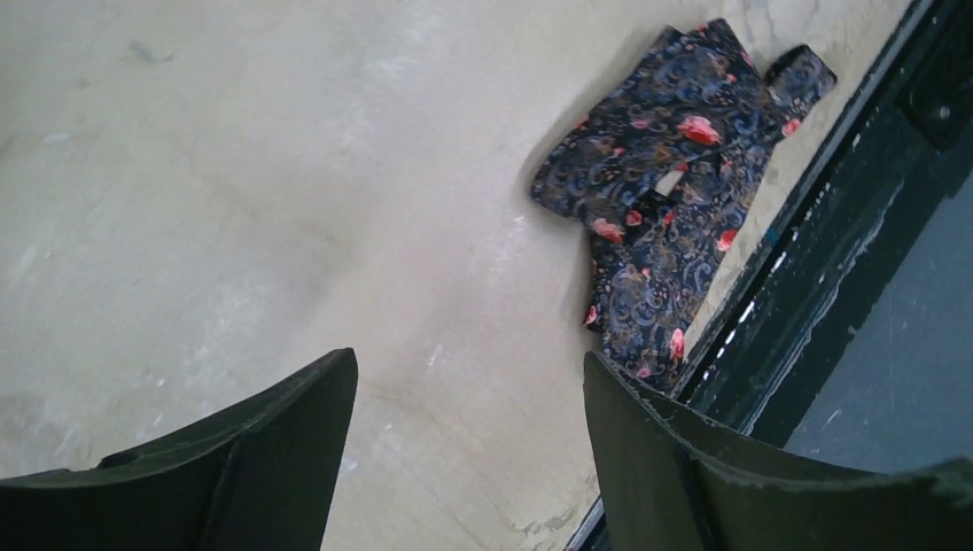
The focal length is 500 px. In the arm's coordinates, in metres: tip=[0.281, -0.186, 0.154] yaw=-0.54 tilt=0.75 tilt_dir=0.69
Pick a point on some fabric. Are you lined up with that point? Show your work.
Fabric: pixel (721, 111)
Going straight down, the gripper lands at: (403, 285)
Gap right in the picture ≈ 0.165 m
Gap up in the picture ≈ 0.098 m
Picture right, in the arm's axes = (cos(yaw), sin(yaw)) = (cos(-0.54), sin(-0.54)) = (0.858, -0.514)
Picture up, in the arm's axes = (-sin(yaw), cos(yaw)) = (0.514, 0.858)
Move = gap right × picture right + gap up × picture up = 0.165 × (0.858, -0.514) + 0.098 × (0.514, 0.858) = (0.192, -0.001) m
Goal = tip + move = (0.281, -0.186) + (0.192, -0.001) = (0.473, -0.187) m
Distance to move = √(0.192² + (-0.001)²) = 0.192 m
Lined up (within 0.02 m)? 0.192 ≥ 0.02, so no
